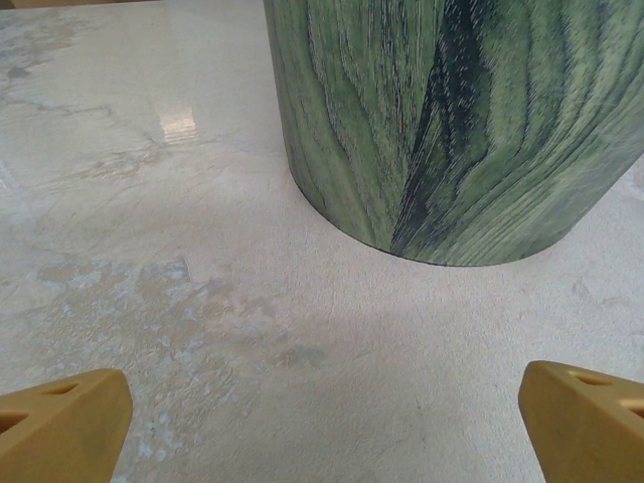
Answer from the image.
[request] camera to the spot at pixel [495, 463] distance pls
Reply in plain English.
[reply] It's 14.0cm away.
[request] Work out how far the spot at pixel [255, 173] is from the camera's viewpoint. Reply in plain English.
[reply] 23.6cm.
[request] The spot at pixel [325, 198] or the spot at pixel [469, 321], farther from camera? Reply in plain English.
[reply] That would be the spot at pixel [325, 198].
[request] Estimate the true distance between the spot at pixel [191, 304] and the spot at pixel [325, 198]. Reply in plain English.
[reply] About 8.3cm.
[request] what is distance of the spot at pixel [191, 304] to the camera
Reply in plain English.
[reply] Somewhere near 18.0cm.
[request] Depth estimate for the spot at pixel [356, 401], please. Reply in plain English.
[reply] Estimated at 15.3cm.
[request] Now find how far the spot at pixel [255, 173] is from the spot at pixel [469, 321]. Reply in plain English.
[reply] The distance is about 14.4cm.
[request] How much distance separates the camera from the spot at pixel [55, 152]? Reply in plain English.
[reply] Around 24.9cm.
